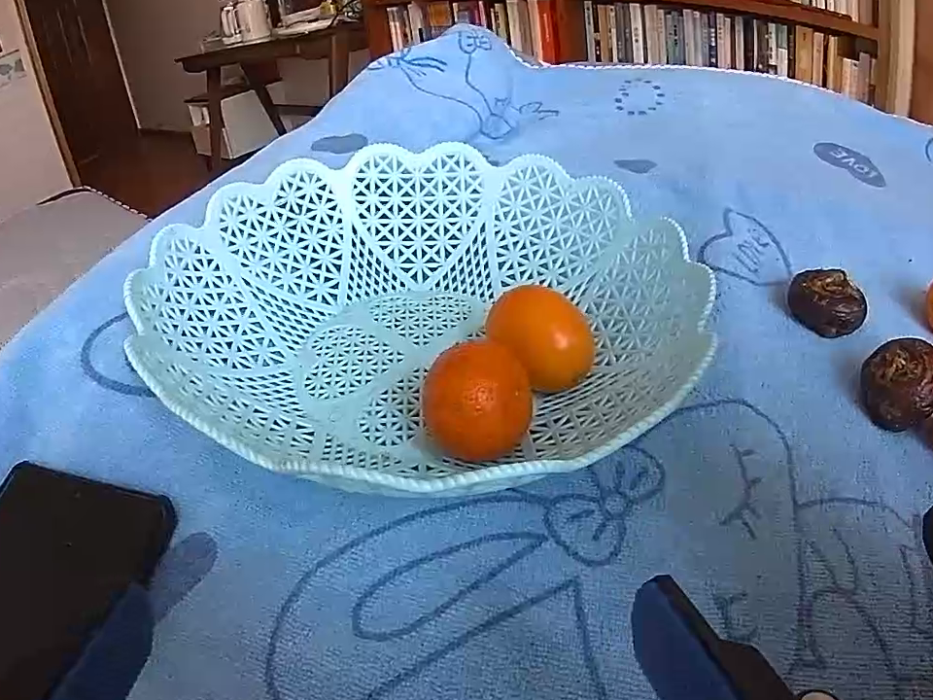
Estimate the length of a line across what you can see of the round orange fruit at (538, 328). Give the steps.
Actual size ~ 4.2 cm
Endpoints: (506, 292), (582, 378)
Size in the image = sqrt((582 - 506)**2 + (378 - 292)**2) = 115 px
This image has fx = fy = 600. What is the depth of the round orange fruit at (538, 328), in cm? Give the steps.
Distance = focal length * actual size / size in the image = 600 * 4.2 / 115 = 21.9 cm
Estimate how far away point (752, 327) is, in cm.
23.6
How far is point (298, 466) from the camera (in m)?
0.141
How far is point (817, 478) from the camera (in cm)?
17.4
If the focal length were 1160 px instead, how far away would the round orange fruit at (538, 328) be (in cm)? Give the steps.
Distance = focal length * actual size / size in the image = 1160 * 4.2 / 115 = 42.4 cm
